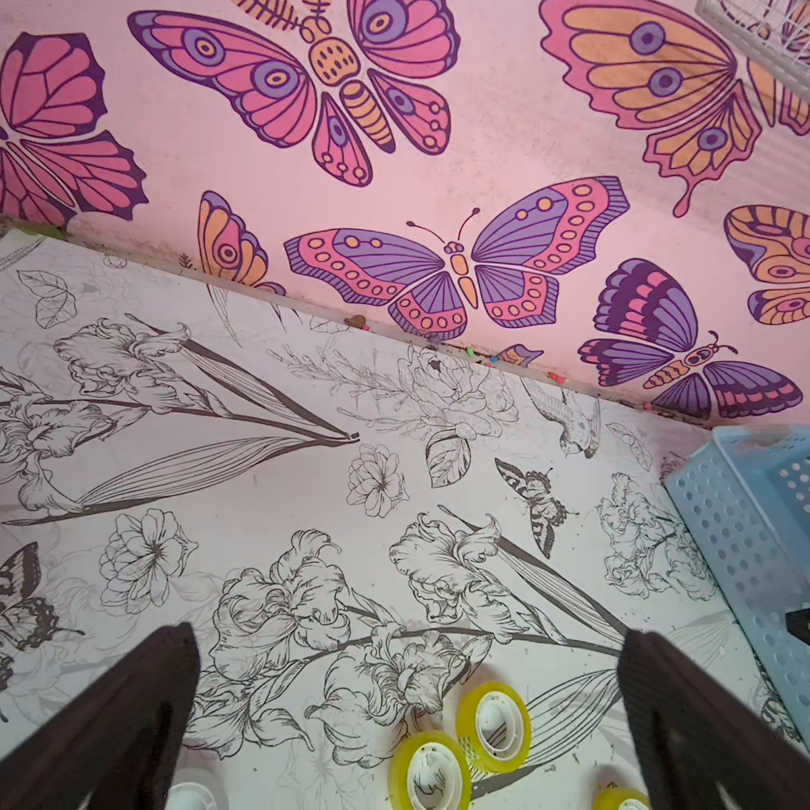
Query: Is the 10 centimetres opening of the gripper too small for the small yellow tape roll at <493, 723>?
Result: No.
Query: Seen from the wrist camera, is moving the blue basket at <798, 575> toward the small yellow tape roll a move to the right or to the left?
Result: Left.
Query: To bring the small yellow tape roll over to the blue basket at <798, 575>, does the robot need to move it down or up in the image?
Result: Up.
